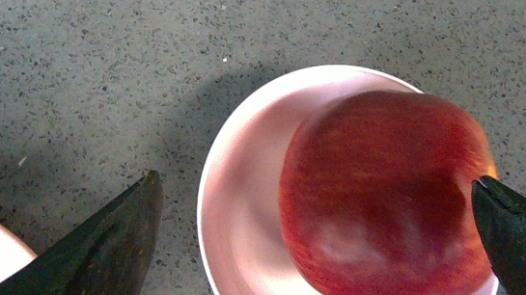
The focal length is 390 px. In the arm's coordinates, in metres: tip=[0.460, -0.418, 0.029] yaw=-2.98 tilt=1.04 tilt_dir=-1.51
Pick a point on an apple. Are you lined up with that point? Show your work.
Apple: pixel (382, 166)
Spot straight below the gripper: (299, 202)
Offset right in the image ≈ 0.022 m
Offset up in the image ≈ 0.008 m
Image right, in the arm's axes = (cos(yaw), sin(yaw)) = (cos(-2.98), sin(-2.98)) = (-0.987, -0.161)
Image up, in the arm's axes = (-sin(yaw), cos(yaw)) = (0.161, -0.987)
Move = offset right × image right + offset up × image up = 0.022 × (-0.987, -0.161) + 0.008 × (0.161, -0.987) = (-0.020, -0.011) m
Target = tip + move = (0.460, -0.418) + (-0.020, -0.011) = (0.440, -0.429) m
Length of the move = √((-0.020)² + (-0.011)²) = 0.023 m
Lined up (within 0.02 m)? 0.023 ≥ 0.02, so no
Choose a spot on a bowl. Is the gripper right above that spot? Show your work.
Bowl: pixel (261, 289)
Spot straight below the gripper: (299, 202)
Offset right in the image ≈ 0.000 m
Offset up in the image ≈ -0.020 m
Image right, in the arm's axes = (cos(yaw), sin(yaw)) = (cos(-2.98), sin(-2.98)) = (-0.987, -0.161)
Image up, in the arm's axes = (-sin(yaw), cos(yaw)) = (0.161, -0.987)
Move = offset right × image right + offset up × image up = 0.000 × (-0.987, -0.161) + (-0.020) × (0.161, -0.987) = (-0.003, 0.020) m
Target = tip + move = (0.460, -0.418) + (-0.003, 0.020) = (0.457, -0.398) m
Length of the move = √((-0.003)² + 0.020²) = 0.02022 m
Lined up (within 0.02 m)? 0.02022 ≥ 0.02, so no
